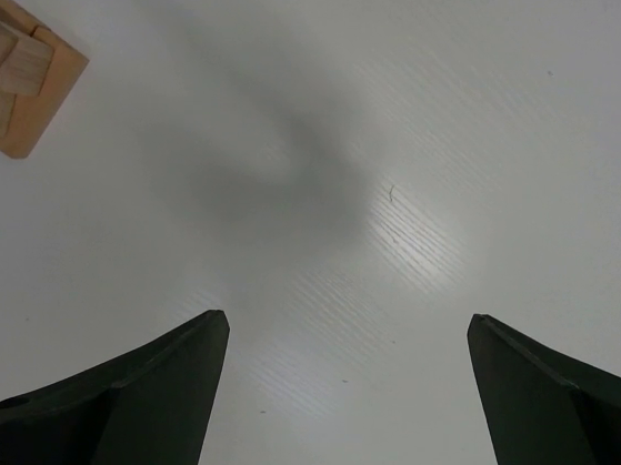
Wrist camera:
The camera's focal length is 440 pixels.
Horizontally, the brown cuboid block is offset from the gripper to the left.
The forward offset of the brown cuboid block from the gripper's fingertips along the approach axis is 15.4 cm.
